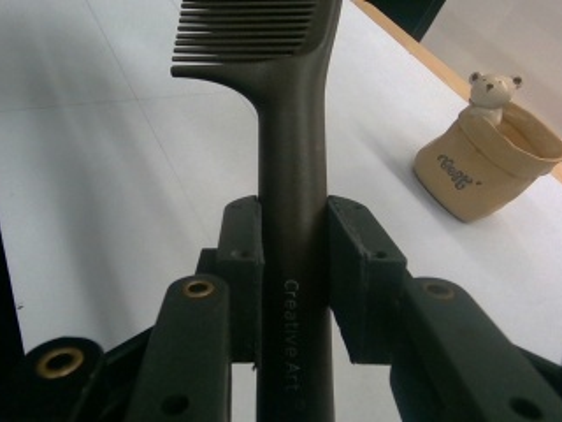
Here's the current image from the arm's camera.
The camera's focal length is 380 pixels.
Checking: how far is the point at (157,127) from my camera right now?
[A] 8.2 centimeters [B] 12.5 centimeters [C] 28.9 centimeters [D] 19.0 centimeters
C
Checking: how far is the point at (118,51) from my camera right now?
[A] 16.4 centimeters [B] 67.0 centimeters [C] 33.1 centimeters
C
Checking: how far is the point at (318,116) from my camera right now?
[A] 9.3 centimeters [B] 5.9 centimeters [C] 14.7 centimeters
A
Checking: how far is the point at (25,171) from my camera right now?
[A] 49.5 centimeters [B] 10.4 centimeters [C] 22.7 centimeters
C
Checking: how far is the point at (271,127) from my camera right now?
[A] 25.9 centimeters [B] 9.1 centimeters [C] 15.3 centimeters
B
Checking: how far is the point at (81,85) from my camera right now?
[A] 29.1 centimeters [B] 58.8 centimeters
A
